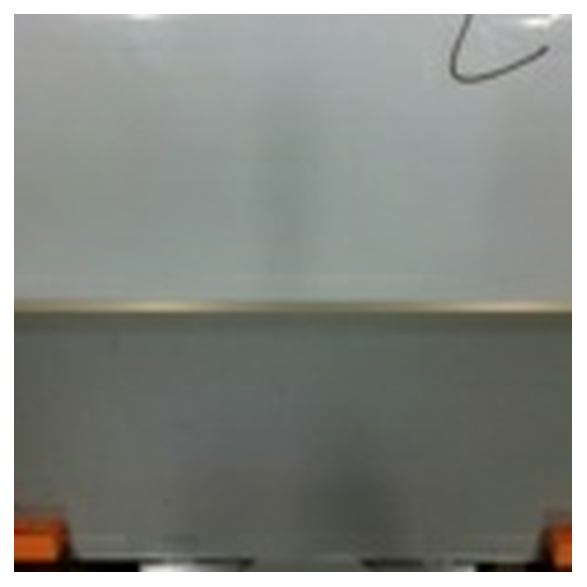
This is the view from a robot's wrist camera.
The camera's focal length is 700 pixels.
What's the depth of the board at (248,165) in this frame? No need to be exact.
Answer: ~296 mm
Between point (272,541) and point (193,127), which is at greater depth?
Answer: point (272,541)
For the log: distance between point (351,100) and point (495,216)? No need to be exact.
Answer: ~79 mm
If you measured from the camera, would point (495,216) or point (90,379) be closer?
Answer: point (495,216)
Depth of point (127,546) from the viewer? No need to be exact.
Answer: ~398 mm
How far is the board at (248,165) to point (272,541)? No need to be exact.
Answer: ~214 mm
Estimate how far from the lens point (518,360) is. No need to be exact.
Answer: ~342 mm
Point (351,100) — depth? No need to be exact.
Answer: ~285 mm
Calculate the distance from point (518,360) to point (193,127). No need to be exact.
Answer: ~186 mm
